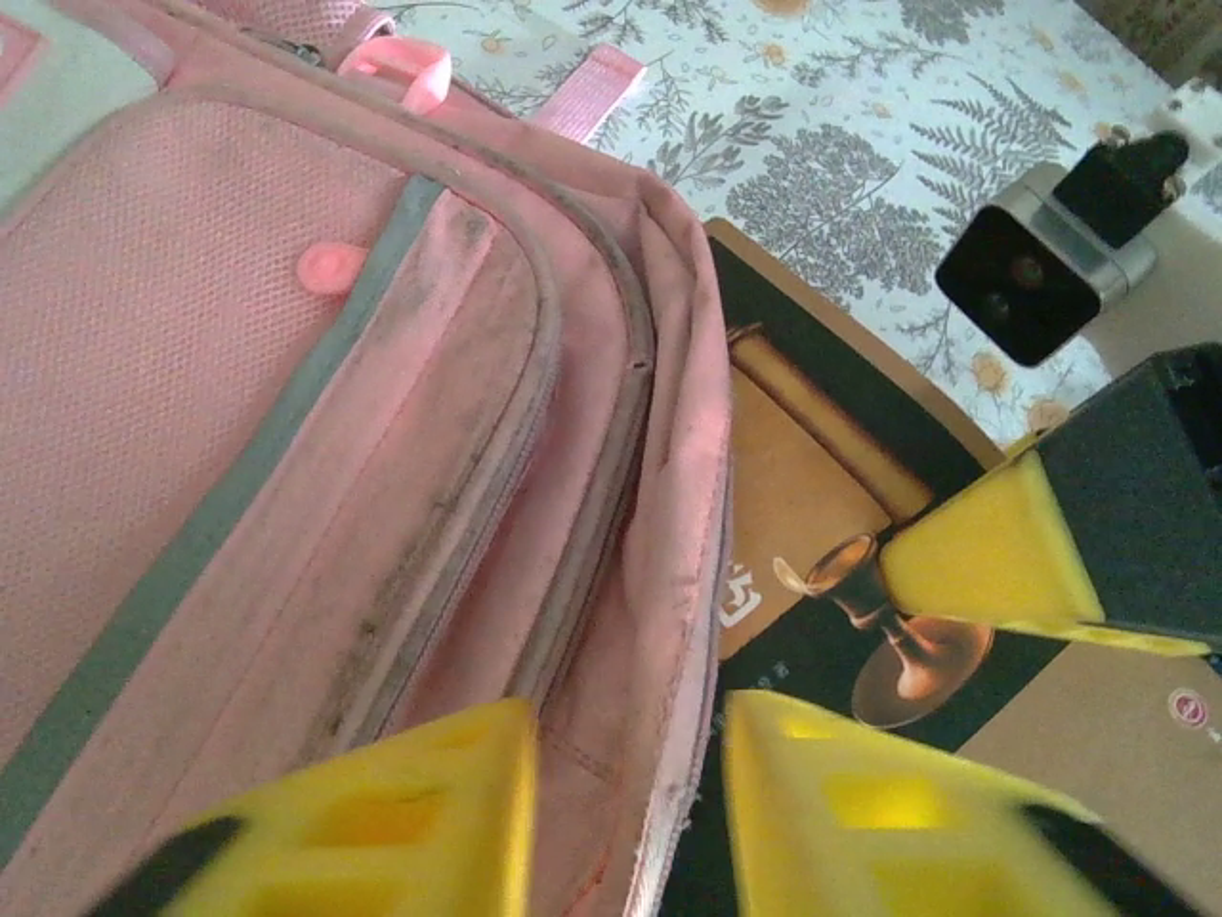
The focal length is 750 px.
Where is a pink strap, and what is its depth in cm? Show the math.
Location: (608, 75)
Edges: (571, 77), (610, 113)
Span in the image = √((610 − 571)² + (113 − 77)²) = 53 px
Actual span ≈ 2.6 cm
Depth = focal length × actual span ÷ span in the image = 750 × 2.6 ÷ 53 = 36.8 cm
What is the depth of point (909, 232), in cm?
37.3
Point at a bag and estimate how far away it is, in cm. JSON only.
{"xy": [367, 402], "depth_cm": 17.6}
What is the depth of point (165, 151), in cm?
19.0
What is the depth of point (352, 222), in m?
0.195
